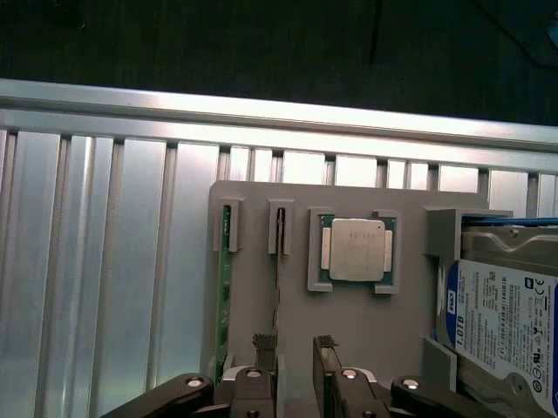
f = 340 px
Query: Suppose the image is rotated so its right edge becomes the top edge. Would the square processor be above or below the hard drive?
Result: below
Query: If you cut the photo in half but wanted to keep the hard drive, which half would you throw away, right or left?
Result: left
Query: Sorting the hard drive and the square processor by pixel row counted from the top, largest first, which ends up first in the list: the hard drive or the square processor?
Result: the hard drive
